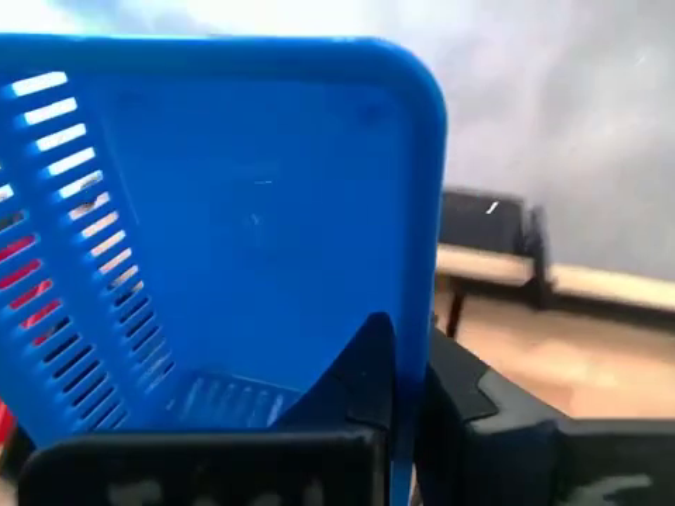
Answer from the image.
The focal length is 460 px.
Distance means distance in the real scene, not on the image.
Query: For the log: distance between the spot at (4,160) and the spot at (33,402)?
Result: about 7.8 cm
Query: Quick one: the spot at (61,288) or the spot at (218,316), which is farther out from the camera?
Result: the spot at (218,316)
Query: Say whether the spot at (615,444) is located less than 2 cm from the camera that shot this.
Result: nope
Query: Depth reading at the spot at (158,229)?
Result: about 18.0 cm
Query: how far between the spot at (47,225) and the spot at (218,316)
Result: about 7.1 cm
Query: Please tell me the depth of the spot at (4,160) as seen from the camera.
Result: about 13.8 cm
